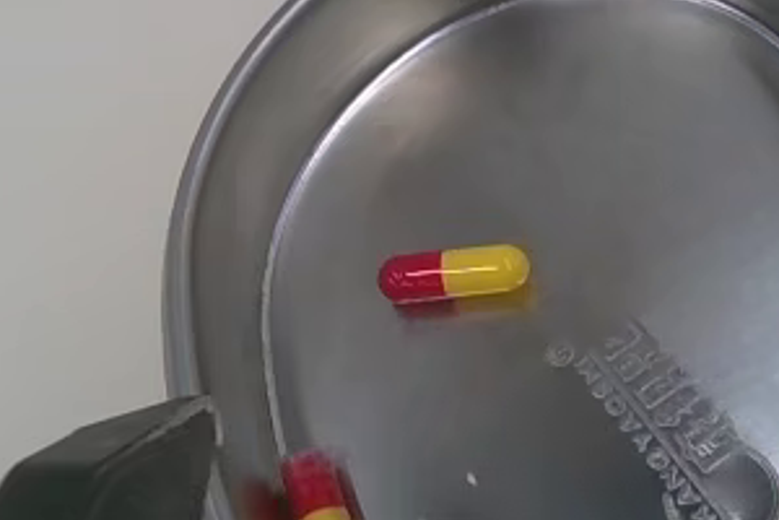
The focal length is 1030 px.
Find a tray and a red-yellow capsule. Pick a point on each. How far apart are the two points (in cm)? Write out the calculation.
Tray: pixel (632, 71), depth ≈ 16.5 cm
Red-yellow capsule: pixel (471, 269), depth ≈ 15.2 cm
Difference in the image plane ≈ 4.2 cm
Depth difference = 16.5 - 15.2 = 1.3 cm
Distance = √(difference in the image plane² + depth difference²) = √(4.2² + 1.3²) = 4.4 cm
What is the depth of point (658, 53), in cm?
16.5
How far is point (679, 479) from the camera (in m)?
0.137
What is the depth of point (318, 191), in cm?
16.9
